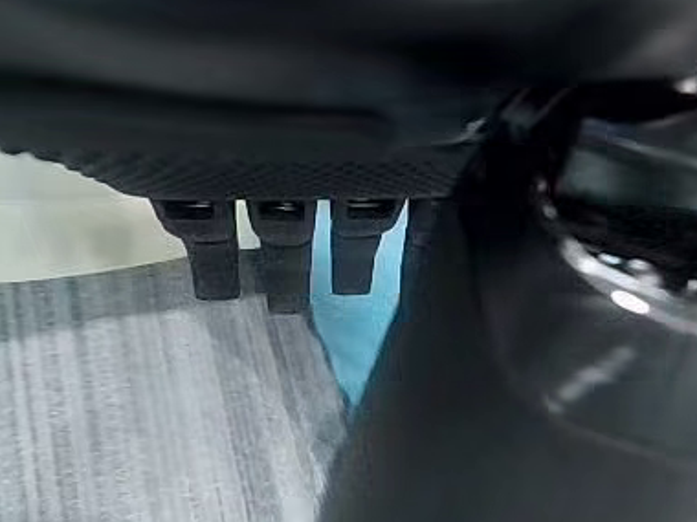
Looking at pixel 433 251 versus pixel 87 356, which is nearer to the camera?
pixel 433 251

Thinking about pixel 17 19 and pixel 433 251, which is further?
pixel 433 251

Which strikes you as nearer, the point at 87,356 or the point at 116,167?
the point at 116,167

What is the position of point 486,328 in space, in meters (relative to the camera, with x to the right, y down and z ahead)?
(0.016, 0.008, 0.064)

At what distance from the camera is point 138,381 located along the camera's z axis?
0.596m

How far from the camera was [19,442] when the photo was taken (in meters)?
0.557

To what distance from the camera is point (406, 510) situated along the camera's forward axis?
77 millimetres

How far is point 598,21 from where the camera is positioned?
0.051m

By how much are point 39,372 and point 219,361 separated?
0.606 ft

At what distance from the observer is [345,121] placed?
6.3 cm

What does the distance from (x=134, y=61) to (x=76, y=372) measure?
0.612 meters

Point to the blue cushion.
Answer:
[364,317]

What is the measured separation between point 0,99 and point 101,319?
0.602 meters

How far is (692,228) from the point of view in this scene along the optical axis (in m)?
0.064

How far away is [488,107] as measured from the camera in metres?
0.063

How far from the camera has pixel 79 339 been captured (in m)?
0.600

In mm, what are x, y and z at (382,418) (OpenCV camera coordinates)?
(5, 23, 82)
